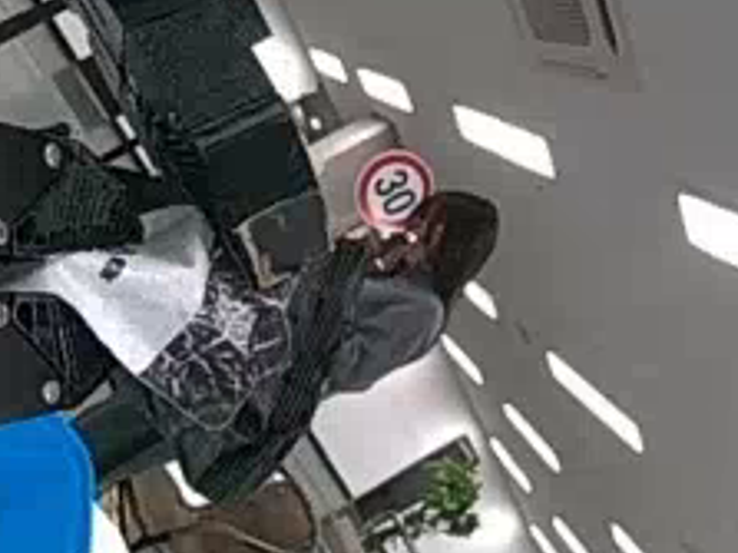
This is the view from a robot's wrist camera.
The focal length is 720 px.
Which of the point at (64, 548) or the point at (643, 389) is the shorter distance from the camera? the point at (64, 548)
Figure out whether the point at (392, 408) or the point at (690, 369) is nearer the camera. the point at (690, 369)
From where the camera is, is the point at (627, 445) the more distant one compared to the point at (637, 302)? yes
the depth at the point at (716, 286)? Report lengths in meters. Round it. around 3.3 m
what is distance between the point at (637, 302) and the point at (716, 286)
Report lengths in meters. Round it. around 0.7 m
